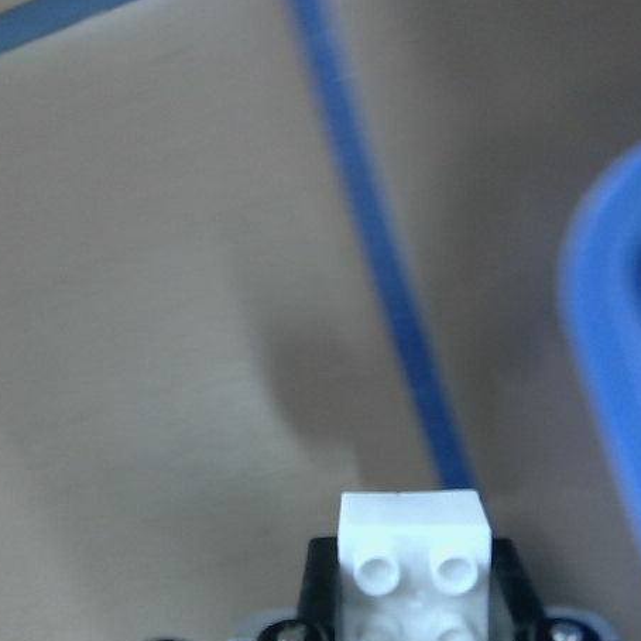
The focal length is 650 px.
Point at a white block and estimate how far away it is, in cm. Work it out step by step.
Pixel: (414, 549)
Endpoints: (342, 577), (487, 577)
Span in pixels = 487 - 342 = 145 px
Physical span ≈ 3.1 cm
Depth = focal length · physical span / span in pixels = 650 · 3.1 / 145 = 13.9 cm
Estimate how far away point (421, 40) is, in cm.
19.0
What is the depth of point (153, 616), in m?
0.220
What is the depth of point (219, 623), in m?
0.219
